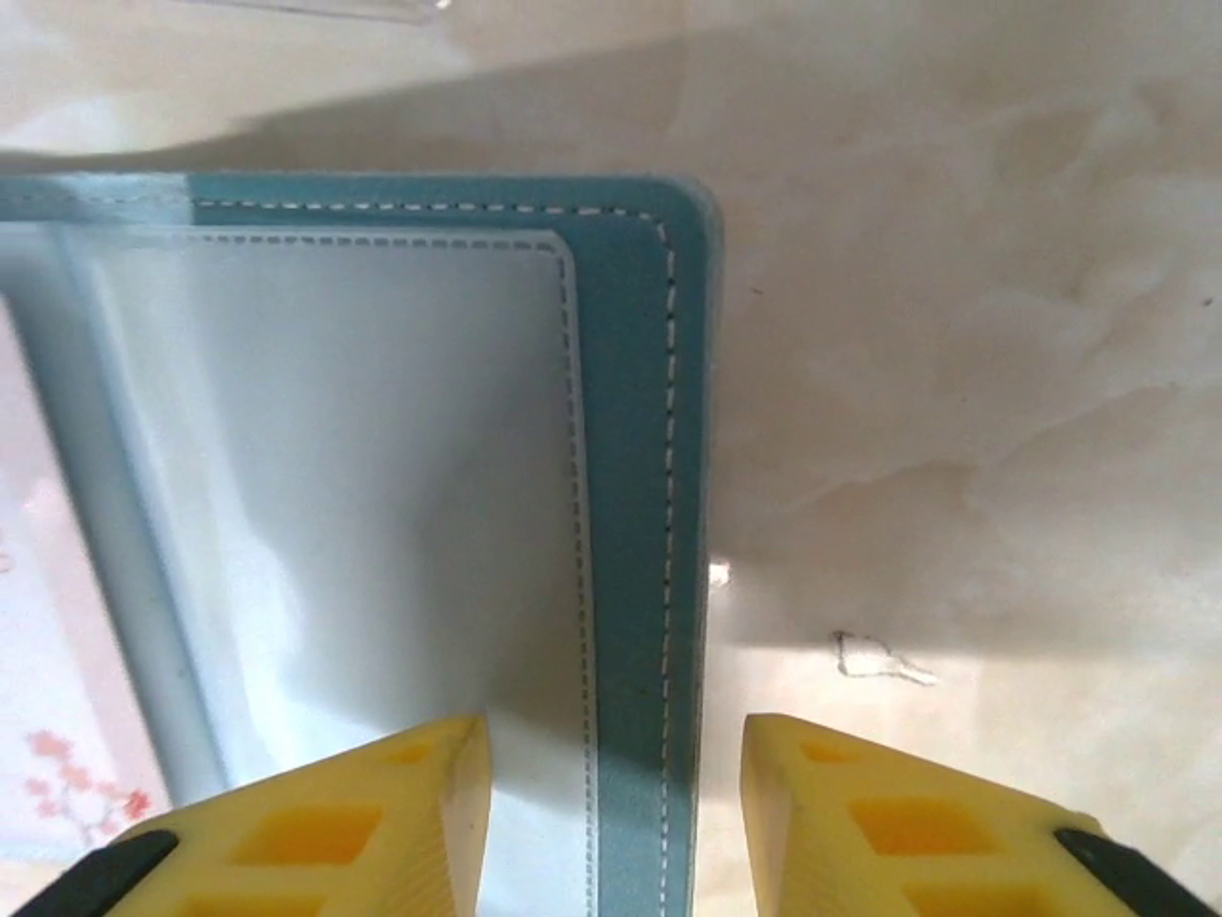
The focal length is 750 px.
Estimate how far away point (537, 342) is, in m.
0.084
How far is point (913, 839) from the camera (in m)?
0.072
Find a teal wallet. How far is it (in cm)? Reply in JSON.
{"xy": [379, 421], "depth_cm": 9.1}
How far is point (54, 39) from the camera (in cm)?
8.2
